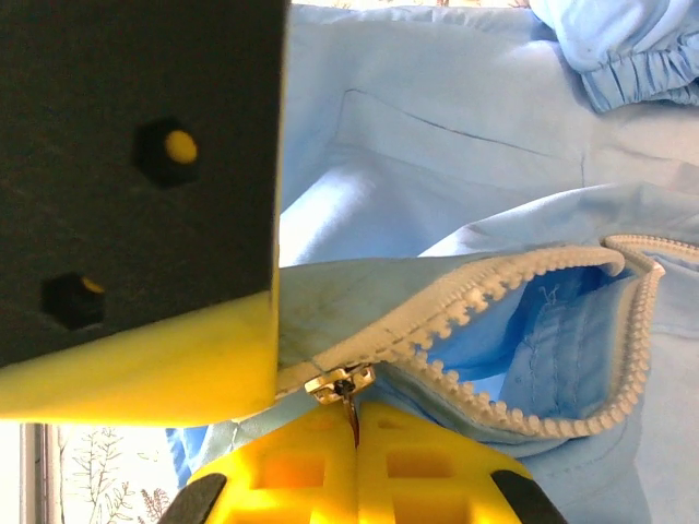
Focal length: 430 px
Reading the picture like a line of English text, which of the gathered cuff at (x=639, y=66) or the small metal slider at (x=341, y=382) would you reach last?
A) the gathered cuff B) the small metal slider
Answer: A
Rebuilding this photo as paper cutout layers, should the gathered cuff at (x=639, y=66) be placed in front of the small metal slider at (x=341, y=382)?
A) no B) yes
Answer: A
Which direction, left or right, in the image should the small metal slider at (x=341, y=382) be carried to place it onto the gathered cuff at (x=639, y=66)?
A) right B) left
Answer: A
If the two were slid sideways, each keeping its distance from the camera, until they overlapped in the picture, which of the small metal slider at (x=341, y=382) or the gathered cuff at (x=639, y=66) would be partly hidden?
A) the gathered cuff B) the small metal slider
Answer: A
